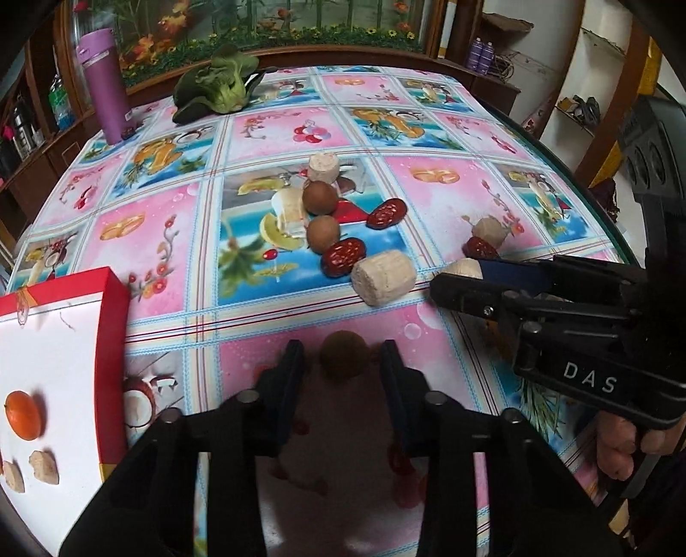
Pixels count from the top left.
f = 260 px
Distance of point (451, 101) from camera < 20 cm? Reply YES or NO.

NO.

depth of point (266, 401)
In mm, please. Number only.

80

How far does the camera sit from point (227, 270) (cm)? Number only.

14.7

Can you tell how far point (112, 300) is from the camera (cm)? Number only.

10.7

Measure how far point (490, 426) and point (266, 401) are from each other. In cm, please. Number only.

7.5

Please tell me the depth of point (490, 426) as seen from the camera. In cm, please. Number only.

6.6

